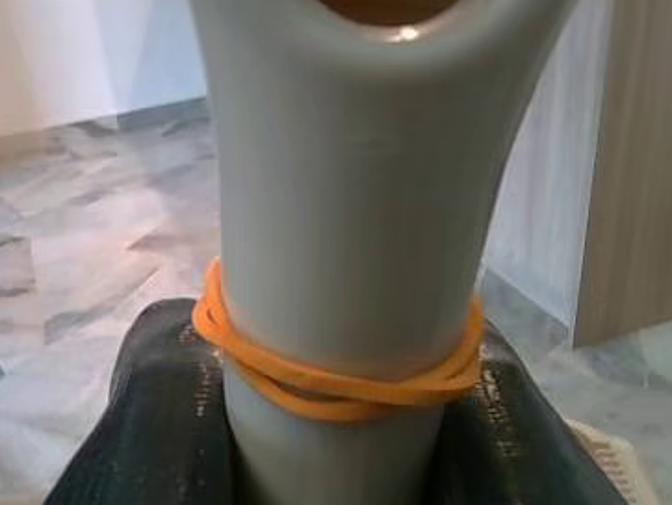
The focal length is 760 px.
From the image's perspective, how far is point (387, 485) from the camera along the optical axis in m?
0.068

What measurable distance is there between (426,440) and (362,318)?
0.016 m

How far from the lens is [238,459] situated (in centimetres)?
6.9

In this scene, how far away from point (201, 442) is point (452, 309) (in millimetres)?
24

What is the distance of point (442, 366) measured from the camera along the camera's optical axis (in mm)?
65

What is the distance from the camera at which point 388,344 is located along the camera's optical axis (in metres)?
0.061

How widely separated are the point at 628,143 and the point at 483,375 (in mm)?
1410

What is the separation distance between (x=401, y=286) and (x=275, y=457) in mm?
20

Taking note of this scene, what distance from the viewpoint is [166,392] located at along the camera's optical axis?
0.068 meters

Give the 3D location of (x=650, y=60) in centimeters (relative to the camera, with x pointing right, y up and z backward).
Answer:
(51.3, 31.5, -131.8)

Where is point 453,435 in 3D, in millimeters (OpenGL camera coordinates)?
(10, -17, -69)

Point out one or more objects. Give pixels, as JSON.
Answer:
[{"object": "orange rubber band", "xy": [335, 383]}]

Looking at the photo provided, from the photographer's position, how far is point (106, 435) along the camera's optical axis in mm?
66

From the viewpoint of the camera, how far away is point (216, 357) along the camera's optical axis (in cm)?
7.1

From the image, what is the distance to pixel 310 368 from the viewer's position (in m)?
0.060
